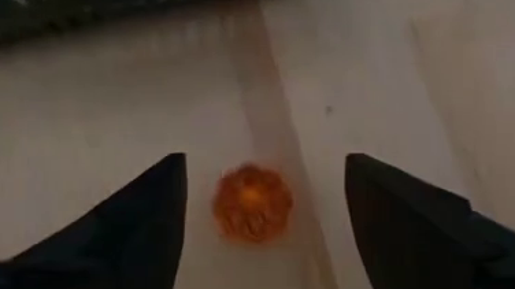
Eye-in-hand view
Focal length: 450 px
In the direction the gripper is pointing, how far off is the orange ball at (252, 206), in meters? Around 0.019 m forward.
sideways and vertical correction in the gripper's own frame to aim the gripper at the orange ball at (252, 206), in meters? You'd move 0.005 m left and 0.020 m down.
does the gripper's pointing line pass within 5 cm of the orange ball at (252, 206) Yep
